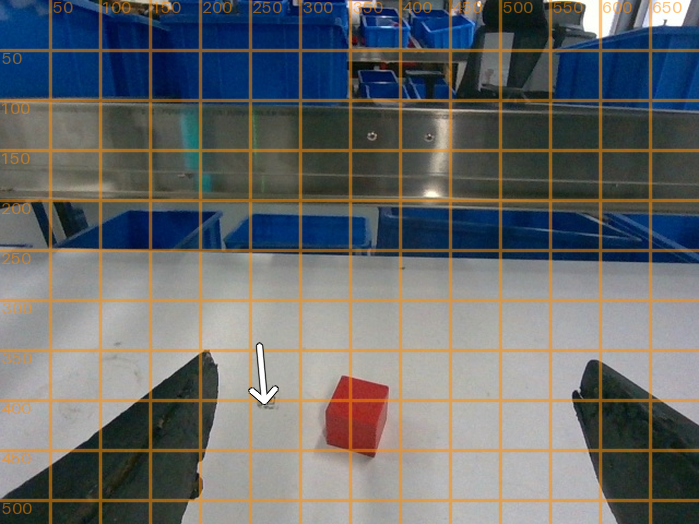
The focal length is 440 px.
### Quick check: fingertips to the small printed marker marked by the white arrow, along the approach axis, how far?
164 mm

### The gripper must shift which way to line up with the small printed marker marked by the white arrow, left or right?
Left

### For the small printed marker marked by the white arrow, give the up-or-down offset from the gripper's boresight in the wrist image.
Down: 187 mm

